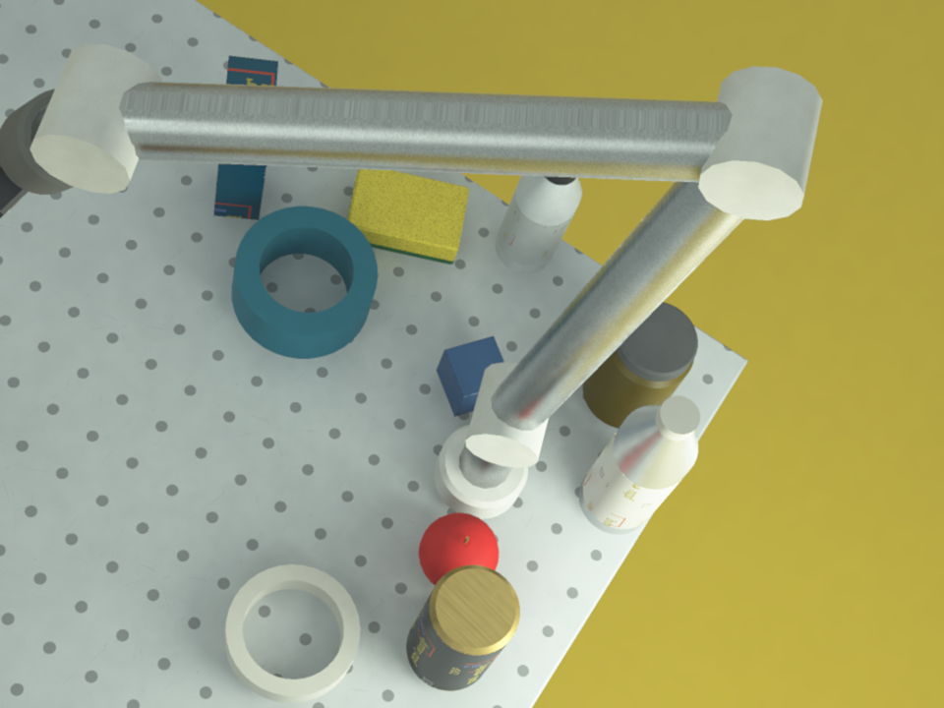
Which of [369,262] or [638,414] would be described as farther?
[369,262]

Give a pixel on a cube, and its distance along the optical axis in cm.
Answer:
(466, 372), 142.1 cm

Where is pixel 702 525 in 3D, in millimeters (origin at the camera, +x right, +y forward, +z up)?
(282, 2173, -210)

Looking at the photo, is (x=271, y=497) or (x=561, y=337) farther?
(x=271, y=497)

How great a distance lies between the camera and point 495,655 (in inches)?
50.26

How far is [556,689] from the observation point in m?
2.059

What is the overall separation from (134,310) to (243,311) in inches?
3.59

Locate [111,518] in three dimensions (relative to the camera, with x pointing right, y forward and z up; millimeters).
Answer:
(-277, 1367, -127)

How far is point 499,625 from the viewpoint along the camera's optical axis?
1260 mm

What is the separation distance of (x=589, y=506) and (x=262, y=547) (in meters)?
0.261

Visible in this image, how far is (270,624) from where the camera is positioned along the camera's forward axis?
1.356 metres

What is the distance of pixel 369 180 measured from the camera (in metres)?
1.490

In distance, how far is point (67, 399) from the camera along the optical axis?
4.587 ft

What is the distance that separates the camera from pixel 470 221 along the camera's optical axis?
1.525m

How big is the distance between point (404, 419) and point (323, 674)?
227 mm

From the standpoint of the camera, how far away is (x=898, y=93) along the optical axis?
8.152 feet

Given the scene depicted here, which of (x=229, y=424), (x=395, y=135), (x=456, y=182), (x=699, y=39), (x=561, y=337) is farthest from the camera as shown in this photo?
(x=699, y=39)

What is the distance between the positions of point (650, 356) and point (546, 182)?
161 mm
